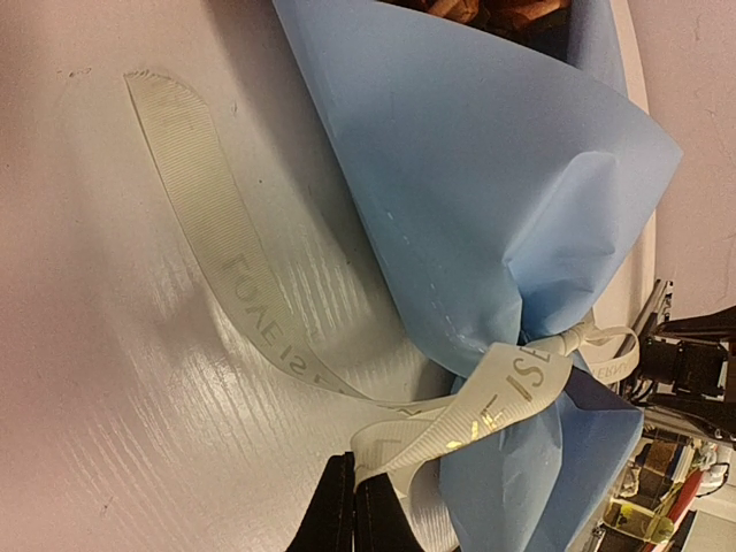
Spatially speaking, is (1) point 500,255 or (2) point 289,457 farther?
(2) point 289,457

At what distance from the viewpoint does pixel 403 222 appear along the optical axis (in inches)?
4.94

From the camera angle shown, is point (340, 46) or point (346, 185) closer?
point (340, 46)

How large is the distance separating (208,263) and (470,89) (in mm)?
99

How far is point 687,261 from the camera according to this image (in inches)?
20.70

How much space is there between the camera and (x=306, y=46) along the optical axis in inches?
3.87

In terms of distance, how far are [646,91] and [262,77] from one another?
655mm

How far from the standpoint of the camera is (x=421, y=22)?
85 millimetres

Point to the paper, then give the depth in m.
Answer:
[483, 173], 0.099 m

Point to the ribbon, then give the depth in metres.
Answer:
(230, 265), 0.133 metres

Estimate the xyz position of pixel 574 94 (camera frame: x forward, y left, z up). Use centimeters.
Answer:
(7.9, -5.3, 4.2)

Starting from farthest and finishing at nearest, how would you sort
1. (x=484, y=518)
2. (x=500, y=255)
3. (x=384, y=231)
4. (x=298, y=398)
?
(x=484, y=518), (x=298, y=398), (x=384, y=231), (x=500, y=255)

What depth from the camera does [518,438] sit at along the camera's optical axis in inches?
6.53

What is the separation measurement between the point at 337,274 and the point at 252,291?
0.037 metres

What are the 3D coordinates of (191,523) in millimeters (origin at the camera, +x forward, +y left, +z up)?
(131, 70, -107)

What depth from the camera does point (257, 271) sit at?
139mm

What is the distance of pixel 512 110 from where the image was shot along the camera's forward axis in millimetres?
87

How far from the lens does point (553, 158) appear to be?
0.087m

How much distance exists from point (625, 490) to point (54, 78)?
113.6cm

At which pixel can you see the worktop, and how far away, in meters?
(115, 403), 0.112 meters
